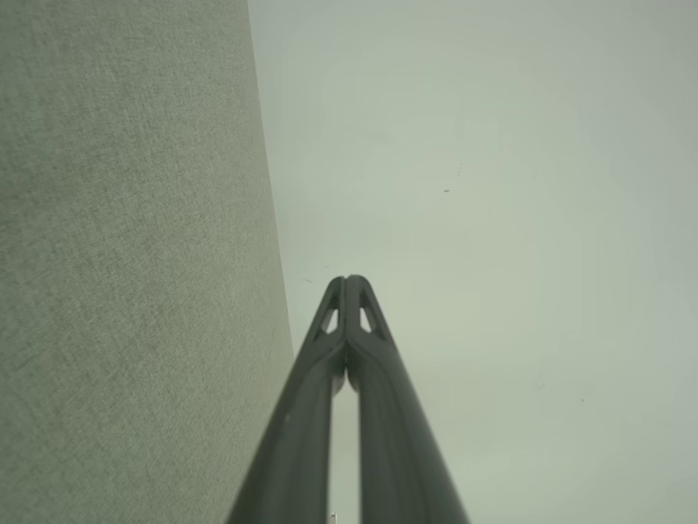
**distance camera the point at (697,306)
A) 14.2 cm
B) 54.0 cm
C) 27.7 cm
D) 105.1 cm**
B

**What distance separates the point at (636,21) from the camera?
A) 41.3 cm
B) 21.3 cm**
A

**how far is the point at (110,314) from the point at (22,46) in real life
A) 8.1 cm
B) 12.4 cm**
B

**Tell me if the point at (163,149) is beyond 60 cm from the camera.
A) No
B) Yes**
A

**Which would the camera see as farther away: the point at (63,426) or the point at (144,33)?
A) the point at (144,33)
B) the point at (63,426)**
A

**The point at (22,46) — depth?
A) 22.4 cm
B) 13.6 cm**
B

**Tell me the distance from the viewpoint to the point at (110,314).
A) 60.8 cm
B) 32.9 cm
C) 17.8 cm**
C

